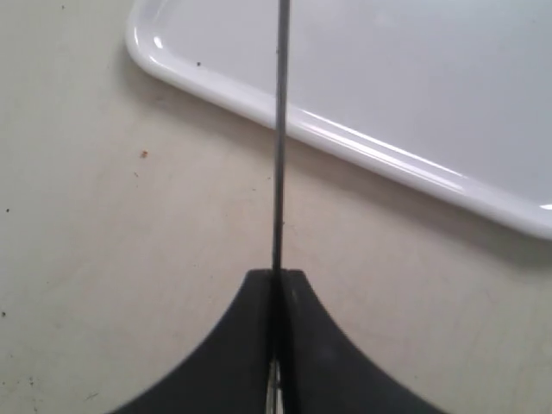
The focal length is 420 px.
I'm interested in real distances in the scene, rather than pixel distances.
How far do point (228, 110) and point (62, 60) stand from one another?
10.1 cm

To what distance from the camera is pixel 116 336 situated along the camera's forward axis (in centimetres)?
20.1

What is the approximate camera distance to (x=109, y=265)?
0.690 feet

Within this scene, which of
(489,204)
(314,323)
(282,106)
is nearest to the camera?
(314,323)

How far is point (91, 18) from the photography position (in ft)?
0.819

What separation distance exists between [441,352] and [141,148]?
17.6 centimetres

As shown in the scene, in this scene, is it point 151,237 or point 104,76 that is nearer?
point 151,237

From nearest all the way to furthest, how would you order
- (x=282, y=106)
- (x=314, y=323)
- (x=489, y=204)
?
(x=314, y=323) → (x=489, y=204) → (x=282, y=106)

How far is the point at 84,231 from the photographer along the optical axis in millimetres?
216

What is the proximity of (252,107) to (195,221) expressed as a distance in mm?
66

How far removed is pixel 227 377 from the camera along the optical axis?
2.65 inches

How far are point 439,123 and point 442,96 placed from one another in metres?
0.016

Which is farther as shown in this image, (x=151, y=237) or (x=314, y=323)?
(x=151, y=237)

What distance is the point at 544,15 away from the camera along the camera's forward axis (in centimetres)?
22.9

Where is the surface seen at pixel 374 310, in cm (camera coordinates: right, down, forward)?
(4.6, 5.7, 19.7)

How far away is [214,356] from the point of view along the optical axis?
0.074 m

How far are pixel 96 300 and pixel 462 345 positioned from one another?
0.171 meters

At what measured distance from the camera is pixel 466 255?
0.201 metres

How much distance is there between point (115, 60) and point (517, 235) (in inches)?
8.97

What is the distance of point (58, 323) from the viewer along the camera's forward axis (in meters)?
0.205

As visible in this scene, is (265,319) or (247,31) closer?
(265,319)

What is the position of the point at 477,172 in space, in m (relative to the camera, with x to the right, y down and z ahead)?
(0.099, -0.007, 0.209)

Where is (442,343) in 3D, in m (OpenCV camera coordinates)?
(0.075, 0.070, 0.191)
